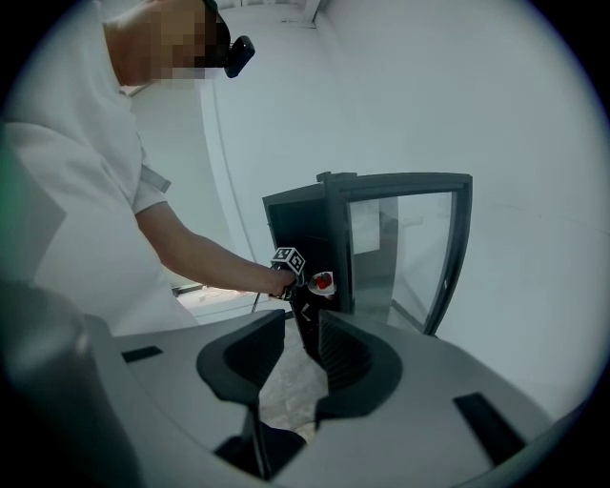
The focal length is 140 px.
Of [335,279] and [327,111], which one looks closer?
[335,279]

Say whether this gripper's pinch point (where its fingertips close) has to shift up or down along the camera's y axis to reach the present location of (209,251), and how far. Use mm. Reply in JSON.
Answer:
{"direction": "up", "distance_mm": 35}

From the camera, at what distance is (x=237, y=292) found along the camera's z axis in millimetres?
1135

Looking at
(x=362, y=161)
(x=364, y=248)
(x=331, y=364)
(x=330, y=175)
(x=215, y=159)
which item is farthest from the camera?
(x=362, y=161)

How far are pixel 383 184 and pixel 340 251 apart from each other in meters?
0.140

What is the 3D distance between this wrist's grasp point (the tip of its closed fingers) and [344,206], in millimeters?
186

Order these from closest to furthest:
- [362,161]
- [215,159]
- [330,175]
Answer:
[330,175] < [215,159] < [362,161]

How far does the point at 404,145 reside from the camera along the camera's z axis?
32.63 inches

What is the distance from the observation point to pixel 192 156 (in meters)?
0.812

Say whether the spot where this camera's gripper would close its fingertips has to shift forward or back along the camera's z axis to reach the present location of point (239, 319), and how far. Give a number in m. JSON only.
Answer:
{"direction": "back", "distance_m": 0.023}

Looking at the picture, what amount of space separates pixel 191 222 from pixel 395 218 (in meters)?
1.306

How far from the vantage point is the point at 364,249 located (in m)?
0.281

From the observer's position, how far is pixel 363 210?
251 mm

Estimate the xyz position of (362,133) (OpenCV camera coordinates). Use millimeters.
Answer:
(401, -757, 827)

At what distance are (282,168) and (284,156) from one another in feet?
0.256

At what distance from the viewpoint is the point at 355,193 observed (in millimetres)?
226

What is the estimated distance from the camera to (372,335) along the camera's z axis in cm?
6.5

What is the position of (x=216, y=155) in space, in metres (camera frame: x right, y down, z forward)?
(-0.567, -0.556, 0.760)

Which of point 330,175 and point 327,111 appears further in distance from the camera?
point 327,111

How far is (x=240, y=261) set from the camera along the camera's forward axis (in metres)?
0.316

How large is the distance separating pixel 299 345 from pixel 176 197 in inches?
59.37

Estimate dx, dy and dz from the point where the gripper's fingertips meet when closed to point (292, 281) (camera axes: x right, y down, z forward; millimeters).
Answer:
(-33, 69, 328)

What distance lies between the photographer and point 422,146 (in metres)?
0.841

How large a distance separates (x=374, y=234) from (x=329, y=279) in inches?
13.43

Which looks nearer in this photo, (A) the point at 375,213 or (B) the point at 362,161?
(A) the point at 375,213

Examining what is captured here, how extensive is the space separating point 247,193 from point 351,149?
31.22 inches

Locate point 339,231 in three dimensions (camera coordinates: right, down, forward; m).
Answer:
(0.060, -0.019, 0.244)
